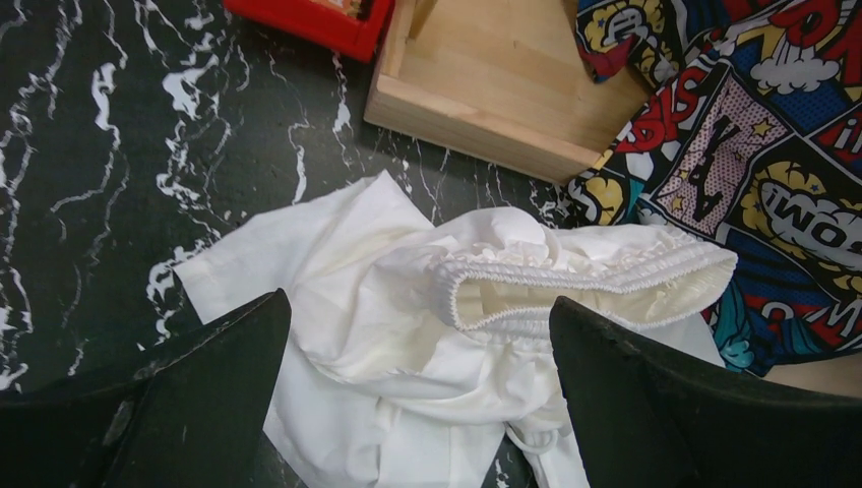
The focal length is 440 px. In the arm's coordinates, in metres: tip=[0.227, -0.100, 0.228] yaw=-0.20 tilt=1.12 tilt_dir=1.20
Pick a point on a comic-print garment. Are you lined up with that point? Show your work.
Comic-print garment: at (731, 162)
Where the gripper would land if lowered straight down: (337, 321)
Offset right in the image ≈ 0.373 m
Offset up in the image ≈ 0.160 m
Image right, in the arm's axes = (cos(yaw), sin(yaw)) = (cos(-0.20), sin(-0.20)) = (0.980, -0.199)
Image up, in the arm's axes = (-sin(yaw), cos(yaw)) = (0.199, 0.980)
Move = offset right * image right + offset up * image up = 0.373 * (0.980, -0.199) + 0.160 * (0.199, 0.980) = (0.397, 0.083) m
Target = tip + move = (0.227, -0.100) + (0.397, 0.083) = (0.624, -0.017) m
Distance to move = sqrt(0.397^2 + 0.083^2) = 0.406 m
Lined up (within 0.02 m)? 0.406 >= 0.02, so no
